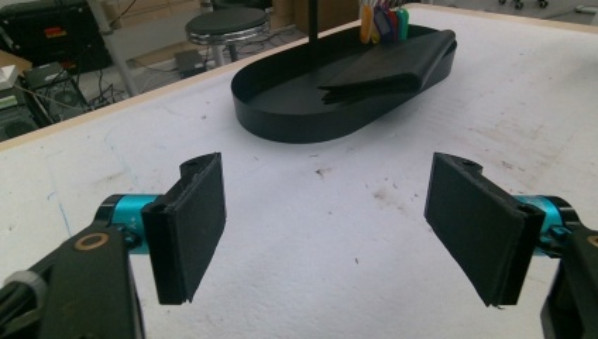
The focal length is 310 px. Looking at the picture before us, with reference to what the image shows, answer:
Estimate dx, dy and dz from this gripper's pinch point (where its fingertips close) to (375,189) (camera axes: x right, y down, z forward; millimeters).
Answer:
(47, 8, 114)

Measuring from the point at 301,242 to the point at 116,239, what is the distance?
140 millimetres

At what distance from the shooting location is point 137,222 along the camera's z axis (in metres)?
0.079

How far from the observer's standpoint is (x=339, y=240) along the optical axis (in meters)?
0.195

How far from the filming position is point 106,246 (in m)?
0.063

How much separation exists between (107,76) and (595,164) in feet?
8.068

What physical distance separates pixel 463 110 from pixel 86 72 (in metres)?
2.576

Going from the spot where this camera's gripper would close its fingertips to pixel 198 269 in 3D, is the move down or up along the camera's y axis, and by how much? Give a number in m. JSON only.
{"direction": "down", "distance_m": 0.019}

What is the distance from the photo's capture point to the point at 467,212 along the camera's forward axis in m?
0.088

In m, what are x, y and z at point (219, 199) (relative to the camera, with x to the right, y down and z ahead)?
(-0.026, 0.010, 0.101)

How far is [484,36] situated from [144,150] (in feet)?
1.638

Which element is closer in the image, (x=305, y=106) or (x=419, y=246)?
(x=419, y=246)

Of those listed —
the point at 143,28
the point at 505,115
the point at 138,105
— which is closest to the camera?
the point at 505,115

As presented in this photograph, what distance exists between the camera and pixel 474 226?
0.084 metres

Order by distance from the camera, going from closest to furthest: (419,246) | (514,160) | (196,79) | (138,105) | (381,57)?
(419,246) → (514,160) → (381,57) → (138,105) → (196,79)

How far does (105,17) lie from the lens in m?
1.427

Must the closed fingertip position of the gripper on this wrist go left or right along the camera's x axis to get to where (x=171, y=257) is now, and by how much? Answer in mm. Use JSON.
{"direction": "left", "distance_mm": 40}

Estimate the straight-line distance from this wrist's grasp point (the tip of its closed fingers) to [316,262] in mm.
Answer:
85

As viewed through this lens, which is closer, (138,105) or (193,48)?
(138,105)

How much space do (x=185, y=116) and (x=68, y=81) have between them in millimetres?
1384

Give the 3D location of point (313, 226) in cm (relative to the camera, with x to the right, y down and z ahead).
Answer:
(1.0, 3.8, 20.5)

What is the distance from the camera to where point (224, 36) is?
1.046 meters

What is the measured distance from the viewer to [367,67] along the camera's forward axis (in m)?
0.307

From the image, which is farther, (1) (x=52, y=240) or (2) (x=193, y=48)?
(2) (x=193, y=48)

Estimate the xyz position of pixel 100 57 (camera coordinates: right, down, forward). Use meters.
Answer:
(-1.392, -0.788, 2.131)

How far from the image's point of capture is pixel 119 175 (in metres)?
0.264

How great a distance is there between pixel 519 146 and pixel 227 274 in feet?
0.823
